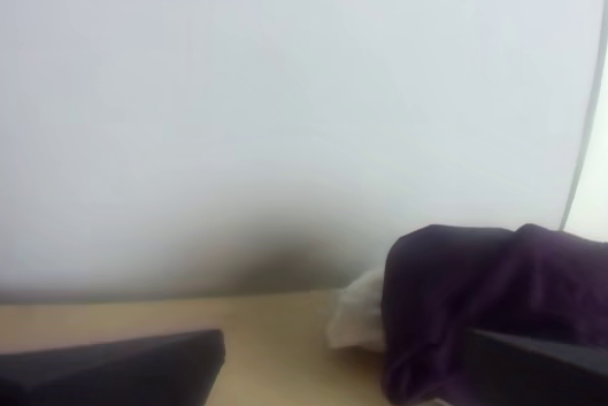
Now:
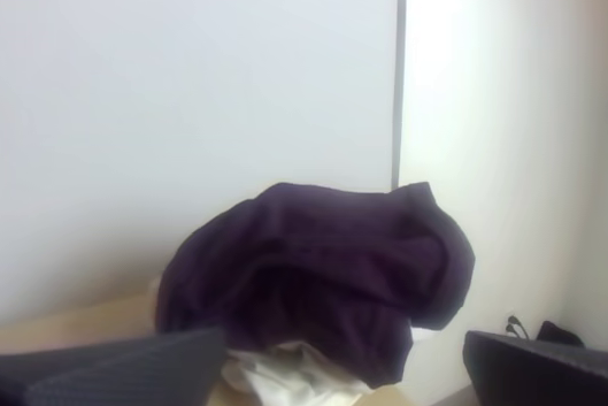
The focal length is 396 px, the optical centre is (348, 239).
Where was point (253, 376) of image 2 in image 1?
out of view
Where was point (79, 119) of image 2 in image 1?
[250, 79]
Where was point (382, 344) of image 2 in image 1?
out of view
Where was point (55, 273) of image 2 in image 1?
[196, 244]
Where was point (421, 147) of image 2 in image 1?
[598, 165]
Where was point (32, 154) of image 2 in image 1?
[185, 112]
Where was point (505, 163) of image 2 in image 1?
out of view
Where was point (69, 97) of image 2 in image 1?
[239, 52]
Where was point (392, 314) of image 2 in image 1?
out of view
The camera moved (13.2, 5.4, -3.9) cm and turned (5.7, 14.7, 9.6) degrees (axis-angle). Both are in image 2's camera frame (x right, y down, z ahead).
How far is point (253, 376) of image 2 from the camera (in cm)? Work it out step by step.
Same point in image 1: out of view, so can't triangulate
Depth by eye ≈ 33.4 cm
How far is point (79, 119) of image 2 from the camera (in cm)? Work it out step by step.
Same point in image 1: (250, 79)
Lens distortion: too large to triangulate
Depth by eye ≈ 47.3 cm
